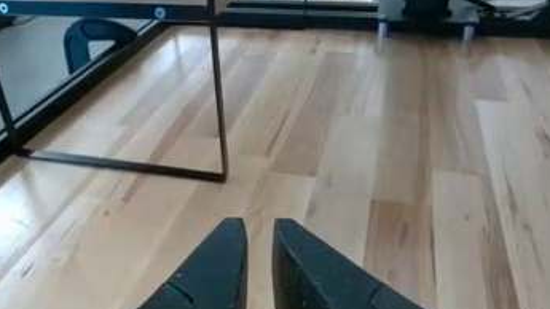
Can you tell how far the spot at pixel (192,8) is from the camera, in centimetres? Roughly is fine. 34
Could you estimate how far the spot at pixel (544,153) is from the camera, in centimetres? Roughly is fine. 46
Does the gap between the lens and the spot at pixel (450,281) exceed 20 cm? yes
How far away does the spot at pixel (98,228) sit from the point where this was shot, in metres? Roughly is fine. 0.37
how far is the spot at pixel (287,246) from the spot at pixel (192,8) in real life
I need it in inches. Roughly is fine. 11
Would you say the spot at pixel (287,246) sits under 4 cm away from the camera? no
